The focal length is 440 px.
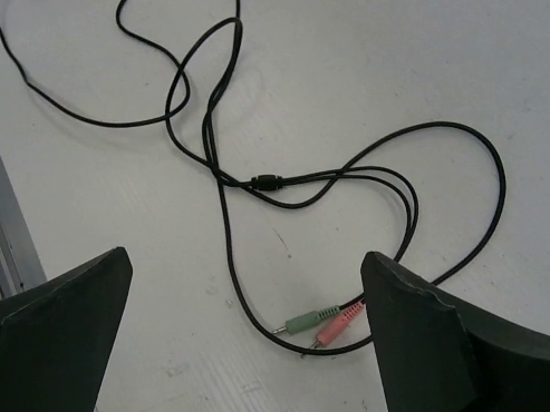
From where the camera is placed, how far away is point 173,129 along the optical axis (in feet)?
1.072

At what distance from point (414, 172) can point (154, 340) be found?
7.76 inches

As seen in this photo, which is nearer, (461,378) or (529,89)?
(461,378)

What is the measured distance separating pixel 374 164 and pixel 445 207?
0.052 metres

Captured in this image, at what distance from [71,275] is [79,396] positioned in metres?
0.031

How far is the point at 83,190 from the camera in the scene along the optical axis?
0.323 meters

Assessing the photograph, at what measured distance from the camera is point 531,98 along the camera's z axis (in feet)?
0.928

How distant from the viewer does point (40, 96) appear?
1.196ft

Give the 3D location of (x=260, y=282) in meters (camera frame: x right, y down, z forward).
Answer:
(-0.009, 0.048, 0.274)

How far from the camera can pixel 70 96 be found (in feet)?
1.174

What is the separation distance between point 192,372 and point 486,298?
17.7 centimetres

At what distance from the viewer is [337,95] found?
310 mm

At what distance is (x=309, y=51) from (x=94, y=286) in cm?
26.1

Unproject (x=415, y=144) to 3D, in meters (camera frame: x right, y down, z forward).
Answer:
(0.091, -0.040, 0.287)

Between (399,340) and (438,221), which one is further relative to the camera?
(438,221)

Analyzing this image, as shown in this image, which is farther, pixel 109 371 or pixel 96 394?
pixel 109 371

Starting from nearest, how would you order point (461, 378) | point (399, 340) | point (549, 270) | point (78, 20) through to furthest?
point (461, 378) → point (399, 340) → point (549, 270) → point (78, 20)

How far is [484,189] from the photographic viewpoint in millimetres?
268

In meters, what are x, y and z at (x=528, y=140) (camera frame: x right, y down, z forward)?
(0.157, -0.040, 0.274)

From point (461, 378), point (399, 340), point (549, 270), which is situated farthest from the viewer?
point (549, 270)

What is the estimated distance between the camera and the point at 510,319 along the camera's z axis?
241 mm

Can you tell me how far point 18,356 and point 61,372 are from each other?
2.1 cm

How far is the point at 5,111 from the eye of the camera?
0.366m
